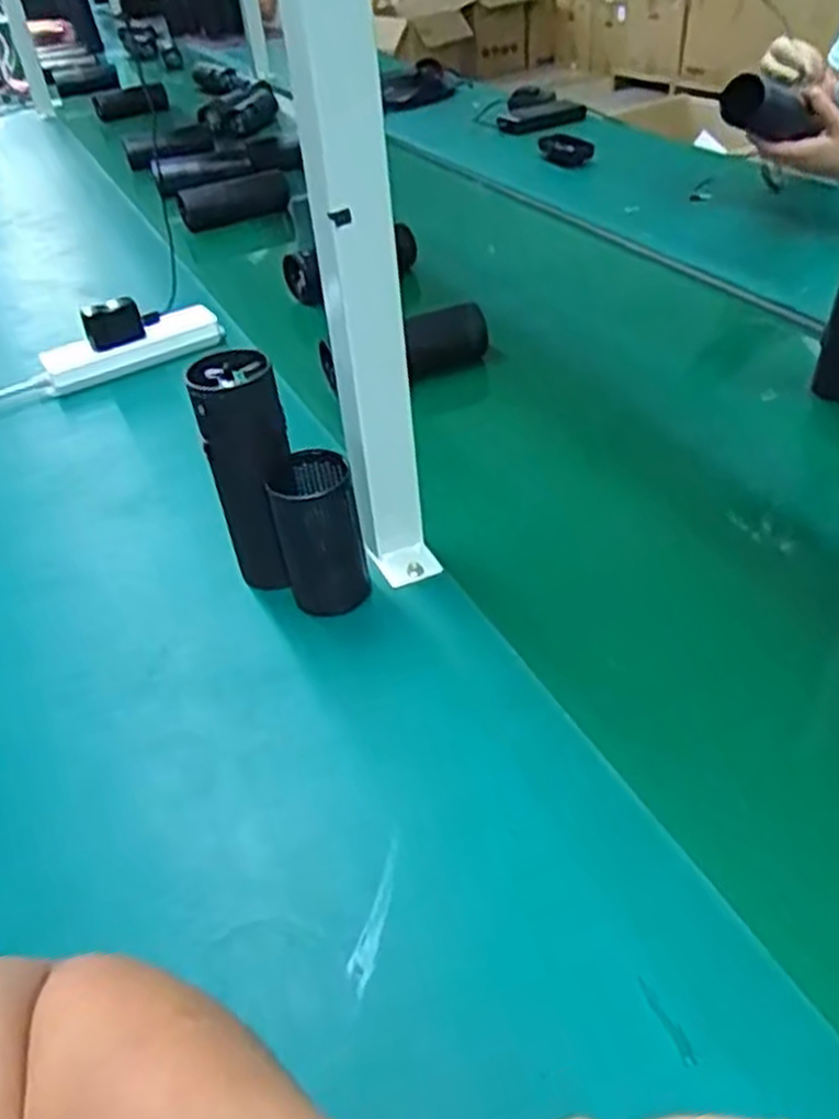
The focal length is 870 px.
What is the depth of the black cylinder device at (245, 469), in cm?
59.1
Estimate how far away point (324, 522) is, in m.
0.560
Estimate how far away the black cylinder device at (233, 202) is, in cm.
134.2
